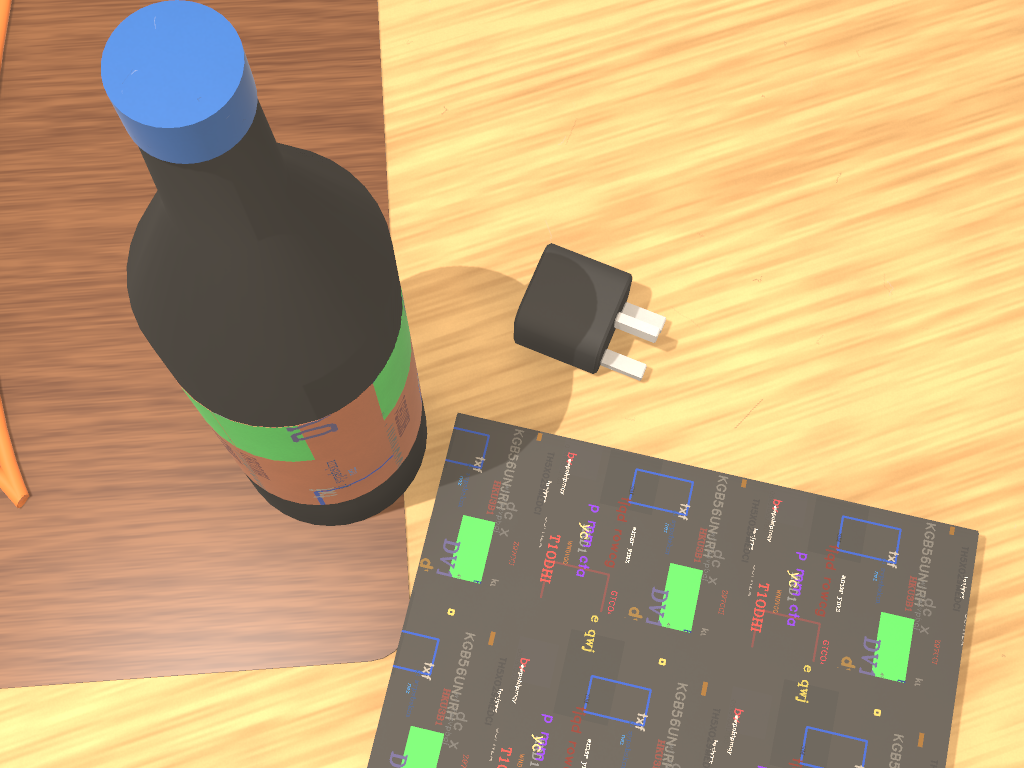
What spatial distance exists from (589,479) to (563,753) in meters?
0.105

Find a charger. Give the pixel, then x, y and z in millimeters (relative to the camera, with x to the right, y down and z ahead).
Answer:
(582, 313), at (28, -28, 574)

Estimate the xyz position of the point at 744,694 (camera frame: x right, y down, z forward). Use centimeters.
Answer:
(8.7, 11.7, 55.0)

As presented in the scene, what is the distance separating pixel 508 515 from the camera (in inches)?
22.40

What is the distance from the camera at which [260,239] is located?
36.3 cm

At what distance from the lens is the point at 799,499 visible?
1.875 ft

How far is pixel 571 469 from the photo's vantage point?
0.574 m

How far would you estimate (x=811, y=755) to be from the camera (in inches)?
21.39

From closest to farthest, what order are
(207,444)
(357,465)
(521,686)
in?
(357,465) → (521,686) → (207,444)

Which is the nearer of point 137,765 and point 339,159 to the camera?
point 137,765

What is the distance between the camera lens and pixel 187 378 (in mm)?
410

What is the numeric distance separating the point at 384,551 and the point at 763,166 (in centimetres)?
23.2

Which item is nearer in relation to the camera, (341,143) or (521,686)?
(521,686)

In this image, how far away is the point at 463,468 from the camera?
574mm

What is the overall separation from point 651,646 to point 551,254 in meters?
0.158

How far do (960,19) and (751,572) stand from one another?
274 mm

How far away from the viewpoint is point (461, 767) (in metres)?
0.541

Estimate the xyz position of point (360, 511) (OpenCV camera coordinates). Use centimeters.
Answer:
(-5.9, 5.0, 56.8)
